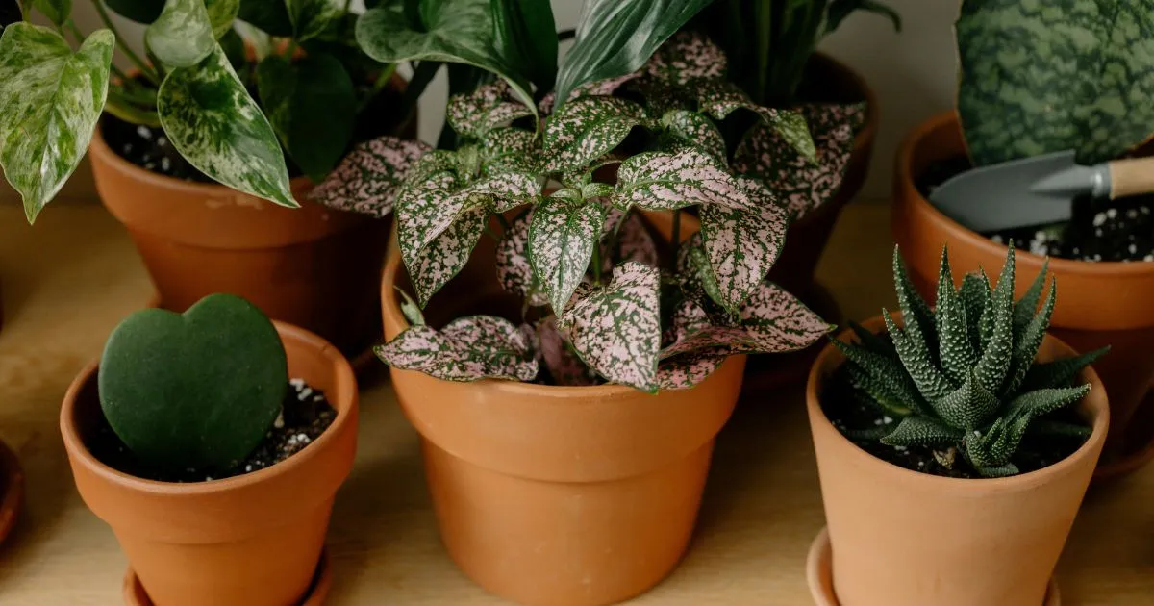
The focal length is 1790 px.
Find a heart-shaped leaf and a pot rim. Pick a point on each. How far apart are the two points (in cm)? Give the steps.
Heart-shaped leaf: pixel (194, 382), depth: about 65.3 cm
Pot rim: pixel (946, 483), depth: about 60.8 cm
Gap in the image plane: about 26.7 cm
Depth gap = 65.3 - 60.8 = 4.5 cm
Total distance = sqrt(gap in the image plane^2 + depth gap^2) = sqrt(26.7^2 + 4.5^2) = 27.1 cm
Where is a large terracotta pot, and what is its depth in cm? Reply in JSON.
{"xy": [250, 247], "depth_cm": 73.7}
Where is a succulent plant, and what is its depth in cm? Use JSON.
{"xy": [965, 370], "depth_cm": 62.5}
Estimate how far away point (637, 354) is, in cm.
58.4
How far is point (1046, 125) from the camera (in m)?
0.724
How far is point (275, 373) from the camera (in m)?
0.662
